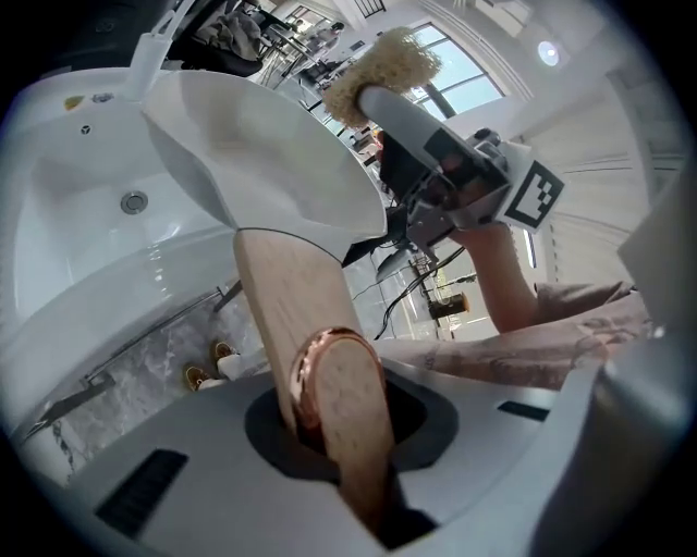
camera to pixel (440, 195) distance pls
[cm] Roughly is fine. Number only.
13
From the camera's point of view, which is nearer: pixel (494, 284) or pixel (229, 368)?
pixel (494, 284)
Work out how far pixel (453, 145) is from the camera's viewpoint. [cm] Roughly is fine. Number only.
8
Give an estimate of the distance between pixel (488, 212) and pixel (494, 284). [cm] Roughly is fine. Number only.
11
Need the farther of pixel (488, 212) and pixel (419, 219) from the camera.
pixel (419, 219)
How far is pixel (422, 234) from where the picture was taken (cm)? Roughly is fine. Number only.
16
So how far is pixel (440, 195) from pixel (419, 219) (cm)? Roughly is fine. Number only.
3
